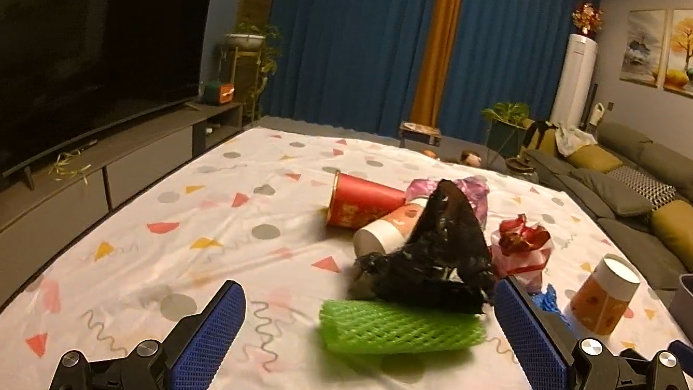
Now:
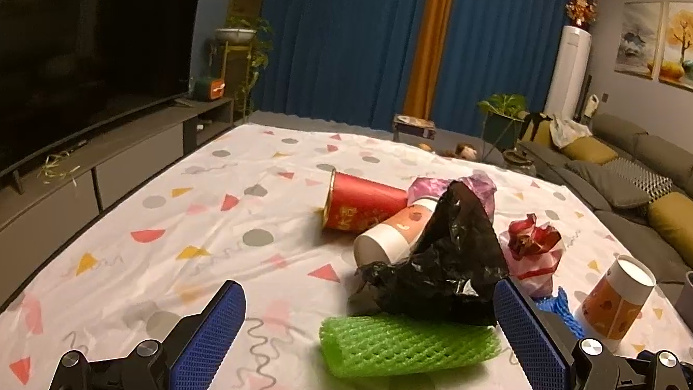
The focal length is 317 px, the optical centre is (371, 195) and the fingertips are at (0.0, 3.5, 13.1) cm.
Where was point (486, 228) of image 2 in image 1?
[472, 222]
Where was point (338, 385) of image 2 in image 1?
[334, 361]
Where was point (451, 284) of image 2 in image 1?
[437, 271]
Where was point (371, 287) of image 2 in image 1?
[367, 274]
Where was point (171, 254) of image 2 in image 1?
[185, 244]
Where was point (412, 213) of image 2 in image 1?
[408, 210]
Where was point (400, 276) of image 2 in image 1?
[393, 264]
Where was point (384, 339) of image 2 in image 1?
[377, 319]
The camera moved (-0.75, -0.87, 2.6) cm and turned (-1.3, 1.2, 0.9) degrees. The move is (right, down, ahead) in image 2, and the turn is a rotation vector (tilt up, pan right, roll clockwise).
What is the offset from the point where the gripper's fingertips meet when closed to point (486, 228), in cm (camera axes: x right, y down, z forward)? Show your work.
In image 1: (472, 222)
Lens distortion: too large to triangulate
Depth: about 19.7 cm
Right of the camera: about 7.5 cm
Down from the camera: about 2.1 cm
Offset = (right, down, depth) - fingertips = (7.5, 2.1, 19.7) - (0.0, 3.5, 13.1) = (7.5, -1.4, 6.6) cm
Between the fingers? no
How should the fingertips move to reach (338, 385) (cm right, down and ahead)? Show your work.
In image 1: (334, 361)
Lens distortion: too large to triangulate
Depth: about 17.9 cm
Right of the camera: about -2.2 cm
Down from the camera: about 12.4 cm
Offset = (right, down, depth) - fingertips = (-2.2, 12.4, 17.9) - (0.0, 3.5, 13.1) = (-2.2, 8.9, 4.8) cm
Between the fingers? no
